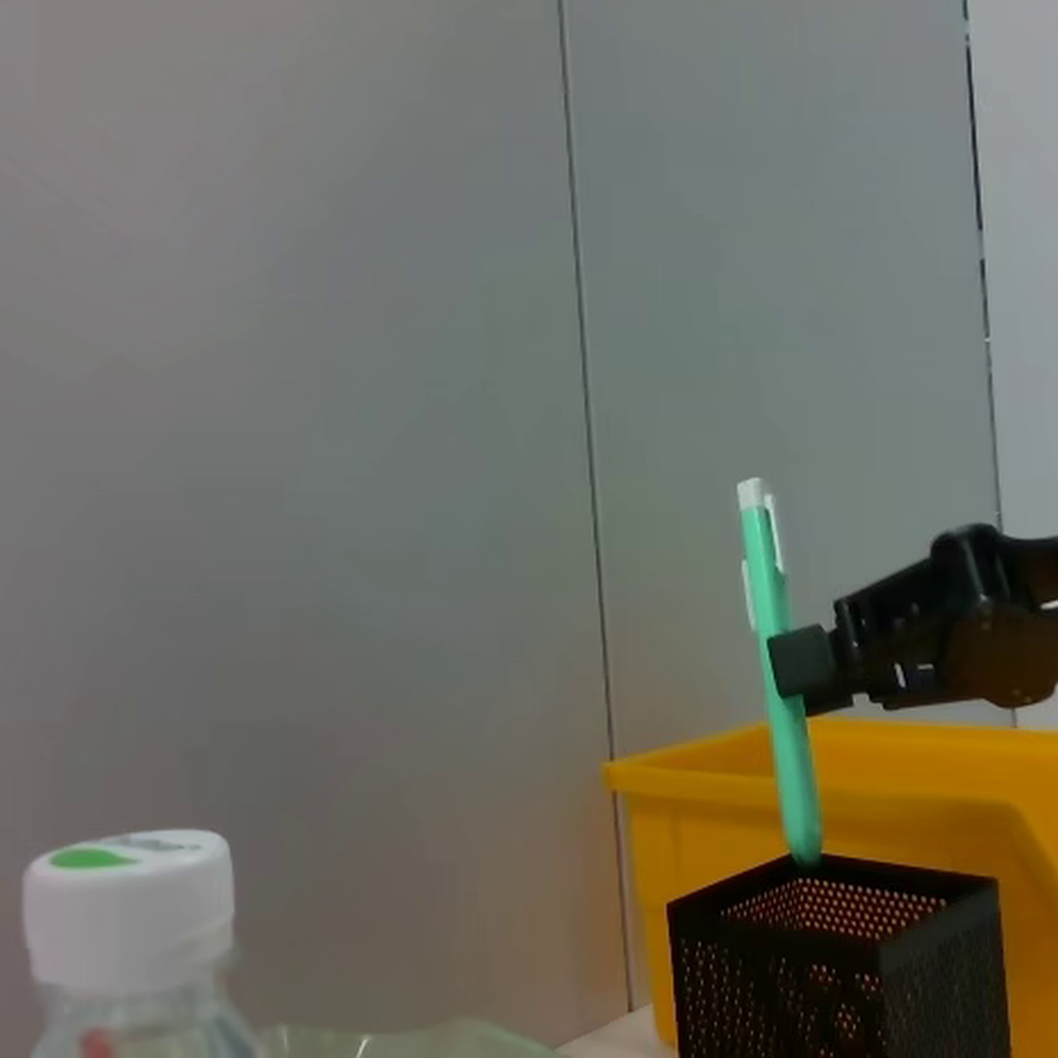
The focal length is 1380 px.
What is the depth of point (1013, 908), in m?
0.471
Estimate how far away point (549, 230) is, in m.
0.623
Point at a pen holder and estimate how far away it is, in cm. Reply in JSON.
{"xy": [849, 956], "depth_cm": 36.9}
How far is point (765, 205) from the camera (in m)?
0.751
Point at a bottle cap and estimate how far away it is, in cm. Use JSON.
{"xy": [130, 911], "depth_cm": 20.9}
